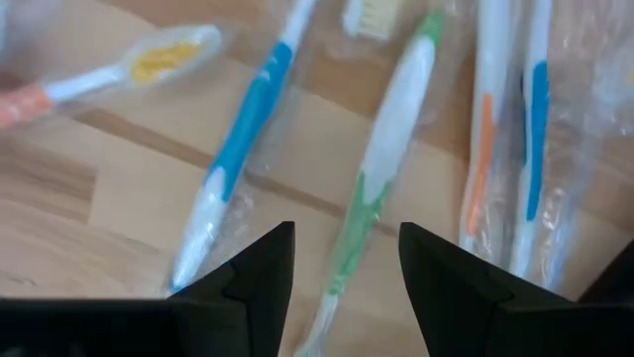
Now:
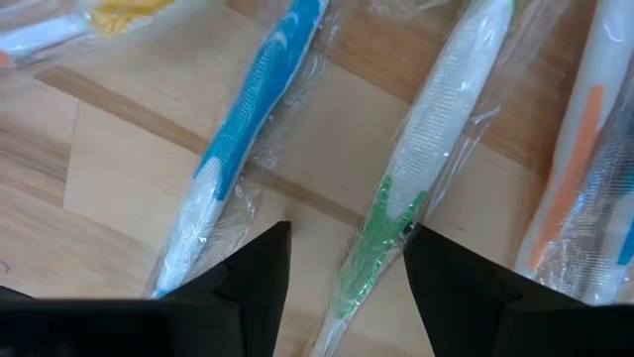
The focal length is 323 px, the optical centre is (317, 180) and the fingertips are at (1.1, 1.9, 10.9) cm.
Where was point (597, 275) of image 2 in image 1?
[515, 230]
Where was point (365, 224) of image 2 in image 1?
[347, 212]
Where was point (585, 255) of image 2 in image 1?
[501, 217]
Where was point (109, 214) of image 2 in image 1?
[129, 225]
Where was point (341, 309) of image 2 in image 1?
[332, 286]
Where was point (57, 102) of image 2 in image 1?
[89, 136]
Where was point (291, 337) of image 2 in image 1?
[293, 320]
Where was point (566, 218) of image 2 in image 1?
[485, 191]
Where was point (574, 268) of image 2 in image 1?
[496, 227]
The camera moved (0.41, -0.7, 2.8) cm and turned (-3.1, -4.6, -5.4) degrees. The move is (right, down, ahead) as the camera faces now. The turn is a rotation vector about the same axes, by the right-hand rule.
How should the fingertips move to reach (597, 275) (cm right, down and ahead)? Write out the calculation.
In image 1: (515, 230)
Lens distortion: small
Corrected for the turn = (515, 230) rotated by (3.1, 4.6, 5.4) degrees = (545, 235)
Disparity in x = 545 - 597 = -52 px
Pixels from centre = 545 - 317 = 228 px
Depth = (focal length * move right - pixels from centre * move ahead) / disparity = (323 * 0.41 - 228 * 2.8) / (-52) = (132.43 - 638.4) / (-52) = -505.97 / (-52) = 9.7 cm
Right of the camera ~ 8.6 cm
Down from the camera ~ 2.9 cm
From the fingertips = (right, down, depth) - fingertips = (8.6, 2.9, 9.7) - (1.1, 1.9, 10.9) = (7.5, 1.0, -1.2) cm
Would the fingertips close on that exact spot? no
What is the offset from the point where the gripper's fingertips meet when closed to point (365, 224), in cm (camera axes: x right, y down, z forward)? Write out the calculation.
In image 1: (347, 212)
Lens distortion: small
Corrected for the turn = (347, 212) rotated by (3.1, 4.6, 5.4) degrees = (371, 199)
Disparity in y = 199 - 224 = -25 px
Pixels from centre = 199 - 180 = 19 px
Depth = (focal length * move down - pixels from centre * move ahead) / disparity = (323 * (-0.7) - 19 * 2.8) / (-25) = (-226.1 - 53.2) / (-25) = -279.3 / (-25) = 11.2 cm
Right of the camera = (x - centre x) * depth / focal length = (365 - 317) * 11.2 / 323 = 1.7 cm
Down from the camera = (y - centre y) * depth / focal length = (224 - 180) * 11.2 / 323 = 1.5 cm
From the fingertips = (right, down, depth) - fingertips = (1.7, 1.5, 11.2) - (1.1, 1.9, 10.9) = (0.6, -0.4, 0.3) cm
Would the fingertips close on that exact spot? yes
